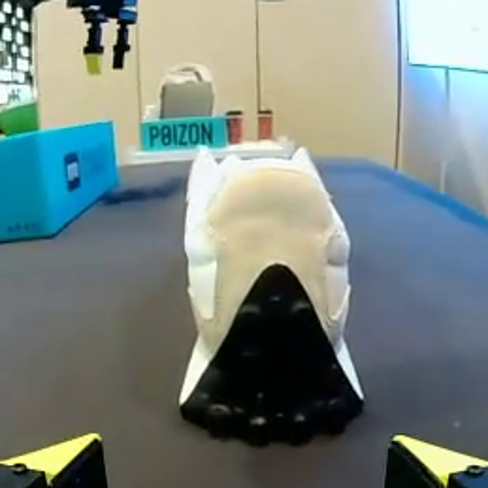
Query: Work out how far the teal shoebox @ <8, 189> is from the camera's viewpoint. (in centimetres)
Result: 43.9 centimetres
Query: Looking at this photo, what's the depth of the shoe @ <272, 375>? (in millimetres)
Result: 168 millimetres
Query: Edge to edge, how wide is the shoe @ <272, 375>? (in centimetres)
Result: 6.9 centimetres
